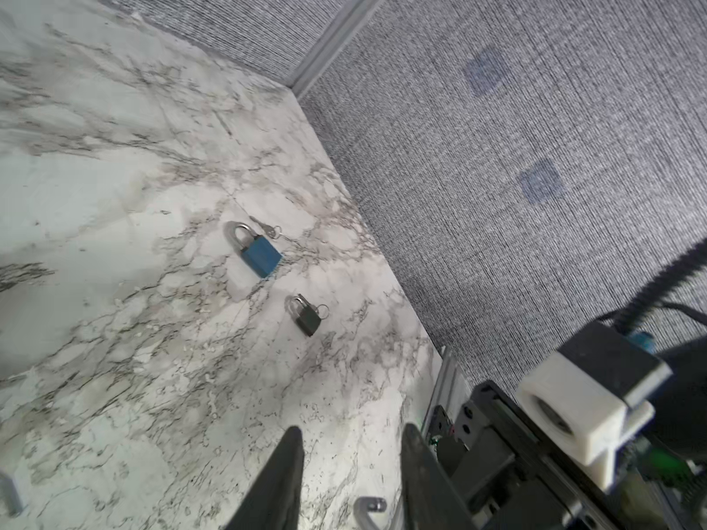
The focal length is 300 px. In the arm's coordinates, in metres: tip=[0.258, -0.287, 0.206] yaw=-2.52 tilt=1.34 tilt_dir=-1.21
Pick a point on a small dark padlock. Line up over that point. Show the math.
Small dark padlock: at (307, 316)
Where the gripper would land: (117, 514)
Error right in the picture ~ 0.129 m
Error up in the picture ~ 0.205 m
Picture right, in the arm's axes = (cos(yaw), sin(yaw)) = (cos(-2.52), sin(-2.52)) = (-0.813, -0.582)
Picture up, in the arm's axes = (-sin(yaw), cos(yaw)) = (0.582, -0.813)
Move = error right * picture right + error up * picture up = 0.129 * (-0.813, -0.582) + 0.205 * (0.582, -0.813) = (0.014, -0.242) m
Target = tip + move = (0.258, -0.287) + (0.014, -0.242) = (0.272, -0.529) m
Length of the move = sqrt(0.014**2 + (-0.242)**2) = 0.242 m
Lined up before the move (within 0.02 m)? 0.242 >= 0.02, so no
